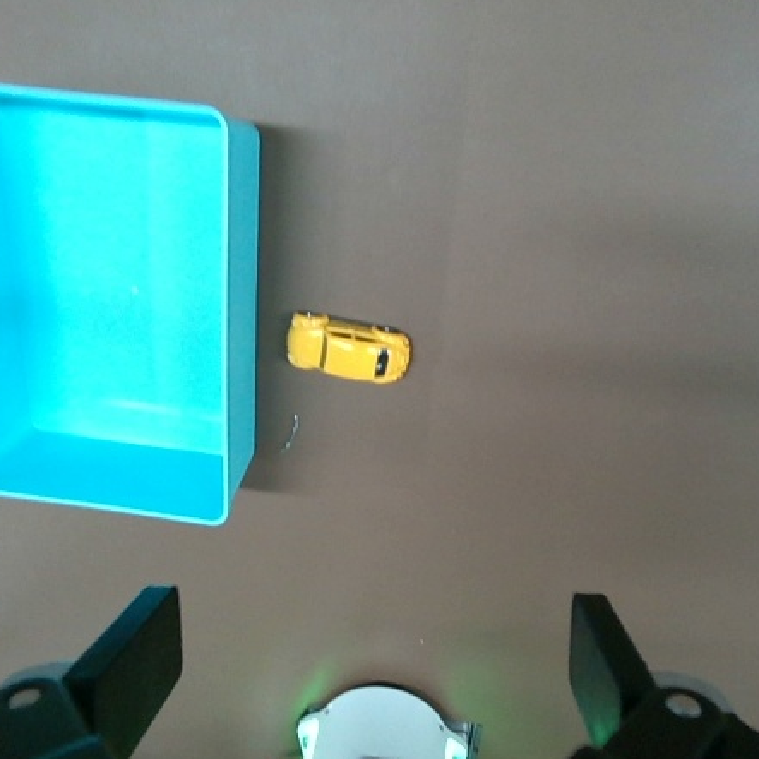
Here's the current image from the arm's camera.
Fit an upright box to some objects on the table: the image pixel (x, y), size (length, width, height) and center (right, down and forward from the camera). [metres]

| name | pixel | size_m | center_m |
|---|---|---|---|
| yellow toy car | [350, 350] | [0.102, 0.045, 0.035] | [-0.025, -0.029, 0.571] |

